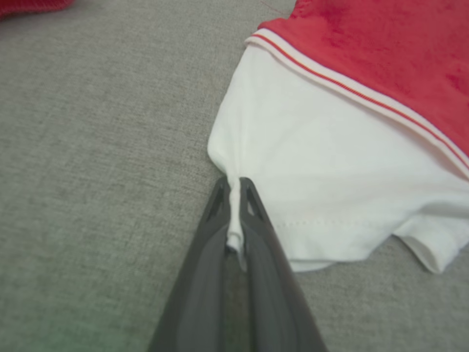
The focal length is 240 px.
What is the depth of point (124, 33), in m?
0.143
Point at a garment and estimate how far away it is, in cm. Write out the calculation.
Pixel: (357, 184)
Endpoints: (213, 129), (450, 260)
Size in the image = √((450 − 213)² + (260 − 129)²) = 271 px
Physical size ≈ 11.1 cm
Depth = focal length × physical size ÷ size in the image = 240 × 11.1 ÷ 271 = 9.8 cm
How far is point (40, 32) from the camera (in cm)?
13.1
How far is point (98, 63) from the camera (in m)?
0.125
